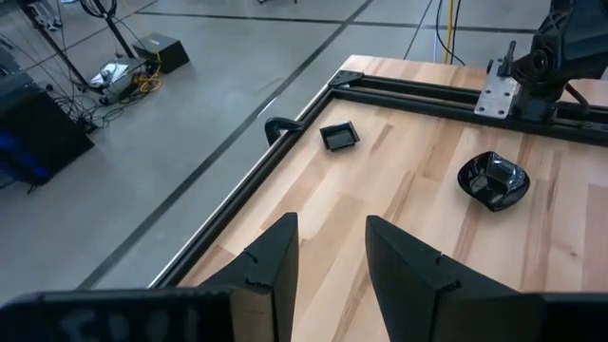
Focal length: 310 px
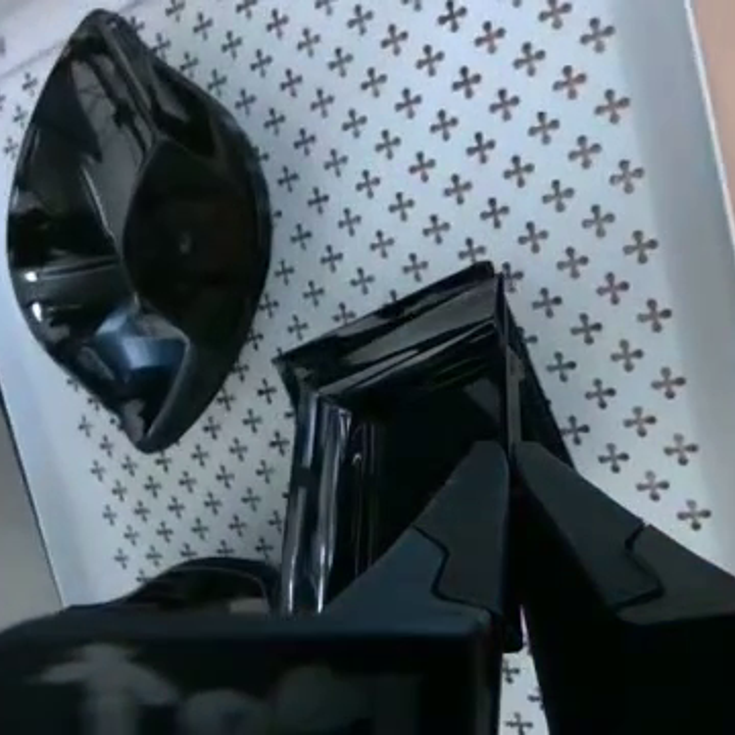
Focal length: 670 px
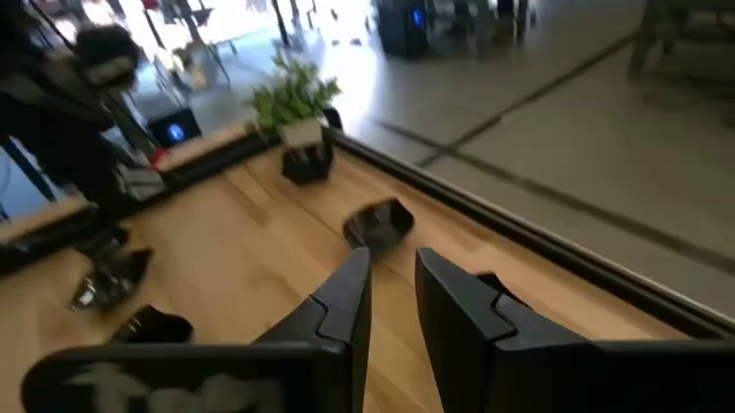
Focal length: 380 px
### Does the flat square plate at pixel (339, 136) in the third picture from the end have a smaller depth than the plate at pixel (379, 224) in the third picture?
No

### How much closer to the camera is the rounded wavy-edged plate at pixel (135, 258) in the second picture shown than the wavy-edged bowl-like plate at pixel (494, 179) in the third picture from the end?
262mm

